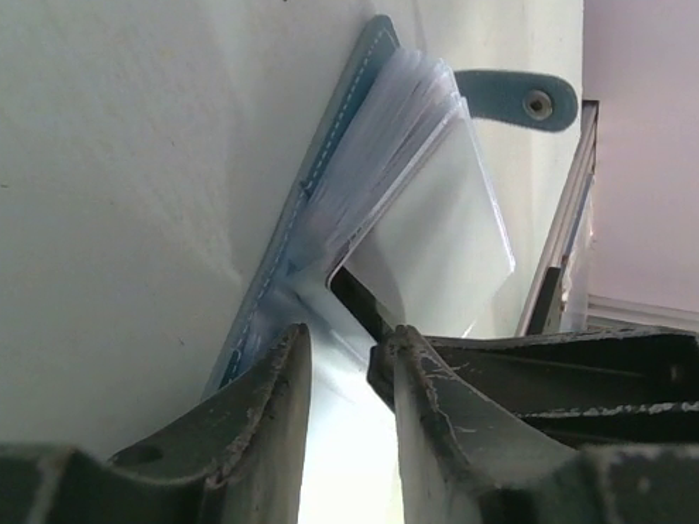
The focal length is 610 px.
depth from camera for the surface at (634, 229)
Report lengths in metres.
0.694 m
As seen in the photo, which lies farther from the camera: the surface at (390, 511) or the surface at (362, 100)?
the surface at (390, 511)
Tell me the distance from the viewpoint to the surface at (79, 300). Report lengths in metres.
0.096 m
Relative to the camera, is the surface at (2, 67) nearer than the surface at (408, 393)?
yes
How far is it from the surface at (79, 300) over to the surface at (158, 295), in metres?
0.017 m
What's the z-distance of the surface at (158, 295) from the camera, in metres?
0.112 m
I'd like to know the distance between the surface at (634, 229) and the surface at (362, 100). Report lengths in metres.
0.625 m
